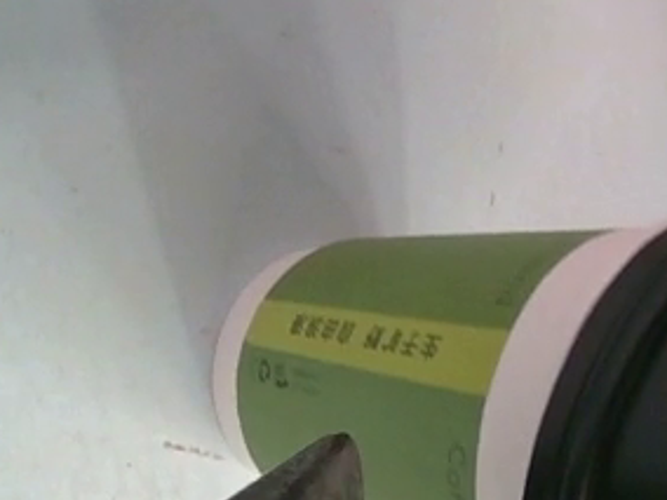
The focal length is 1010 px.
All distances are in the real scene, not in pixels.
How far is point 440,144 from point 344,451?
0.15 m

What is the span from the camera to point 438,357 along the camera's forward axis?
0.577 feet

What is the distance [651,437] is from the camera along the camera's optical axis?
0.14 m

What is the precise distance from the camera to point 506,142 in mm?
296

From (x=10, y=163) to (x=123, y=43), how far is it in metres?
0.03

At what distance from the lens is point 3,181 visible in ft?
0.69

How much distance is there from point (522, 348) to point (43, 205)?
104 mm

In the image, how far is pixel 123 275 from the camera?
22.7 cm

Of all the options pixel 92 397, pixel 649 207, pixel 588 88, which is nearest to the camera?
pixel 92 397

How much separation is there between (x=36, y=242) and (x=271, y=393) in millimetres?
53

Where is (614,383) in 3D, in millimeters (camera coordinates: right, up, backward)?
(41, -20, -145)

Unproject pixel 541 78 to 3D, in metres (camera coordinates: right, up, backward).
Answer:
(0.062, 0.052, -0.304)

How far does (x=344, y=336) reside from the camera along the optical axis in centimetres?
20.1

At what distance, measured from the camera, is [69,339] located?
0.22 metres

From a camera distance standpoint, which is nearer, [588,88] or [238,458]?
[238,458]

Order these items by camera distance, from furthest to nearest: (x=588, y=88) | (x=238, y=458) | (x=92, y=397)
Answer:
(x=588, y=88)
(x=238, y=458)
(x=92, y=397)

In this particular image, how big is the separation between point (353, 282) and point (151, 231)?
0.05 meters

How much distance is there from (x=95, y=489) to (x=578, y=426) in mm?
119

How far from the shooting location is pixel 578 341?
152 mm

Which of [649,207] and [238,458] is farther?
[649,207]

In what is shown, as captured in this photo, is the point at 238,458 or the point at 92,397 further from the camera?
the point at 238,458

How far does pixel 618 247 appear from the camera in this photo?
0.17 meters

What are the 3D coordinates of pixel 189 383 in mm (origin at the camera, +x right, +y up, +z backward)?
(-31, -30, -238)
